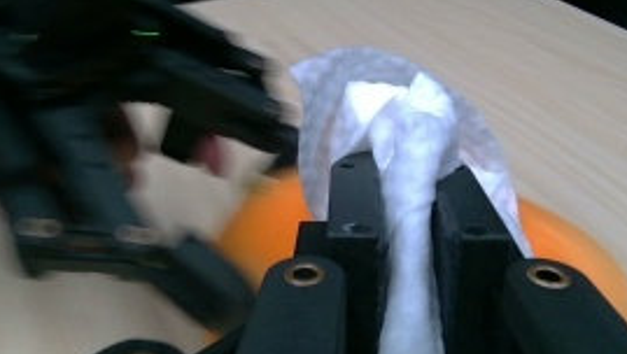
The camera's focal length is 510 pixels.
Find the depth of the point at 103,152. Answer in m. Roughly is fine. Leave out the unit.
0.15

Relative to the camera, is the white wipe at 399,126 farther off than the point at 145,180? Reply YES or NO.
NO.

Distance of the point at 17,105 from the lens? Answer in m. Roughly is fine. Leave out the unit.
0.15

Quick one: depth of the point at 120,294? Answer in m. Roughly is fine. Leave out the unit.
0.26

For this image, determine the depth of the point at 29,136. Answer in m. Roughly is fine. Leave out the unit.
0.15

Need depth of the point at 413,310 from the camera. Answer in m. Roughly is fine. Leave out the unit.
0.08

